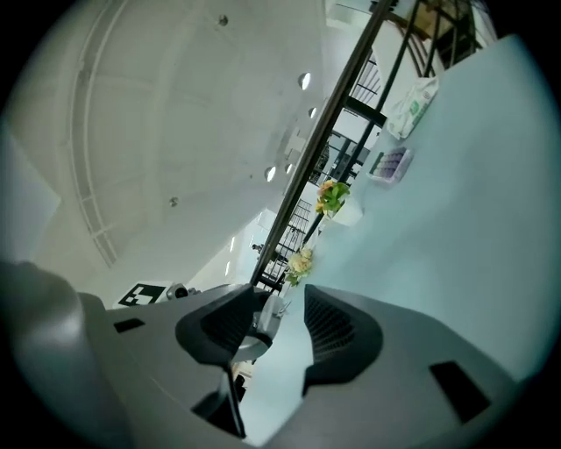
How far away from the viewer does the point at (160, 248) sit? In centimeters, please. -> 210.3 cm
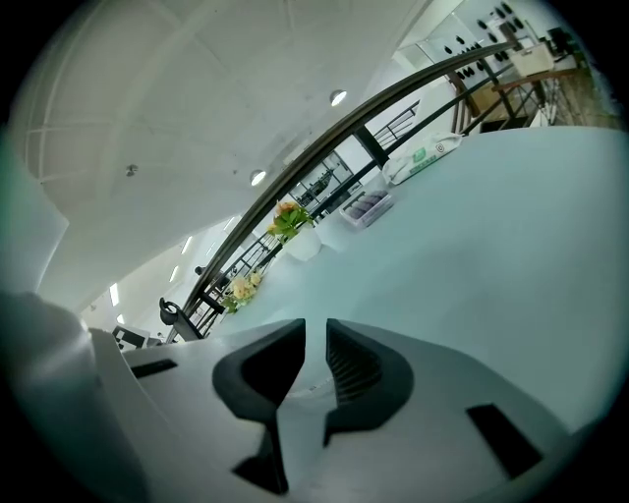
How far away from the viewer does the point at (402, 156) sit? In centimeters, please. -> 26.6 cm
